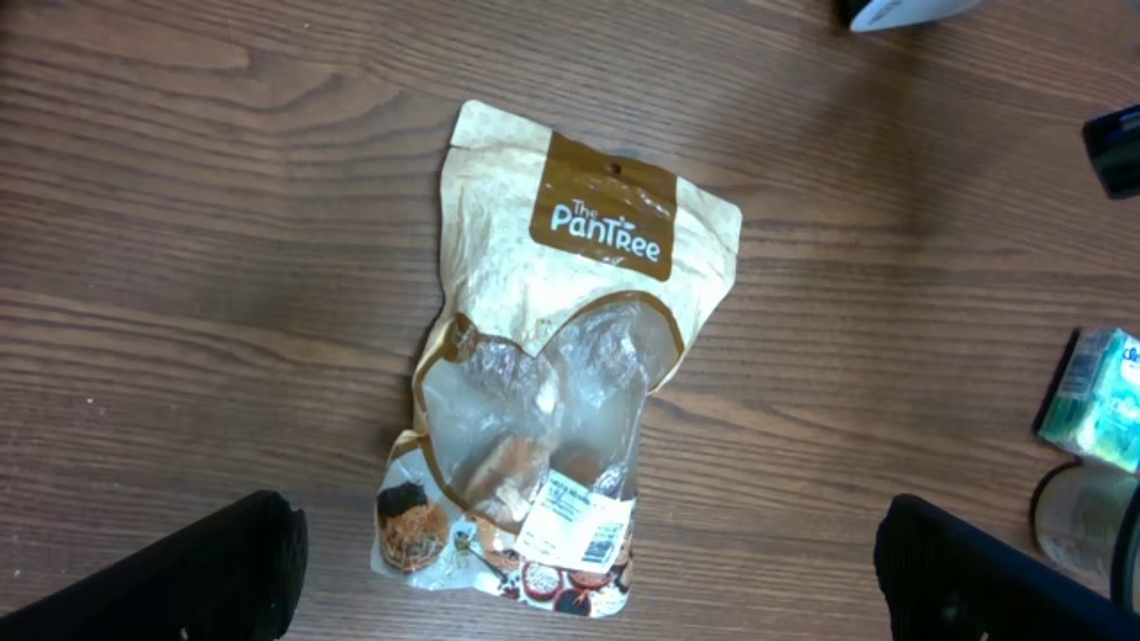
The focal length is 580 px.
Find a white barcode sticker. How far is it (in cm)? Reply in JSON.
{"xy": [576, 524], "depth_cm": 26.6}
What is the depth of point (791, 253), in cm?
32.3
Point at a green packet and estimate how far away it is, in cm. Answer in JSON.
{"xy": [1091, 426], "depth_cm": 34.1}
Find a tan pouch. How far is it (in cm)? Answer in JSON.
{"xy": [588, 248], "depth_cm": 26.1}
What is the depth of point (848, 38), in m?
0.33
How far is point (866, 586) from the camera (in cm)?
34.5
